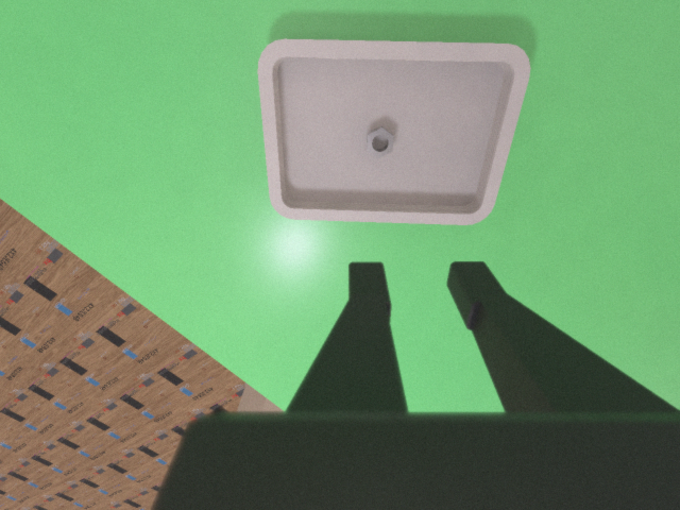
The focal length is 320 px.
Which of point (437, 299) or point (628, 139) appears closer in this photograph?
point (628, 139)

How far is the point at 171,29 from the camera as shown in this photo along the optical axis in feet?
0.601

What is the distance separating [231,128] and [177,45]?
0.051 meters

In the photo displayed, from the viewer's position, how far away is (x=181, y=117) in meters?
0.207

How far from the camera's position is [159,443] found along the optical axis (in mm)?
2027

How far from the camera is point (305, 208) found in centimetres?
21.6

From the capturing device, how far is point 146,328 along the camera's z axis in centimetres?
154.0

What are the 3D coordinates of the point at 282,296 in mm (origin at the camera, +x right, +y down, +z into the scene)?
(-50, 36, 276)

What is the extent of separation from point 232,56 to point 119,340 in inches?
71.43

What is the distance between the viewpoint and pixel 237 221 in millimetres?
242

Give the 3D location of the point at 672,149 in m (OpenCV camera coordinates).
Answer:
(0.212, -0.068, 0.205)

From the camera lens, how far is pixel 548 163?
0.212 m

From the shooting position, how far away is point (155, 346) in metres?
1.599

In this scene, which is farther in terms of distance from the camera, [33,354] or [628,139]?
[33,354]

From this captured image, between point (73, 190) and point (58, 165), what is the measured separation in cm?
1.9

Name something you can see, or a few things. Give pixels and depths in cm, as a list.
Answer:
- nut [386,148]: 20.2 cm
- tray [408,100]: 19.4 cm

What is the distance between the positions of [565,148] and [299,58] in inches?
6.95

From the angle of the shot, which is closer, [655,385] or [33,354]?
[655,385]
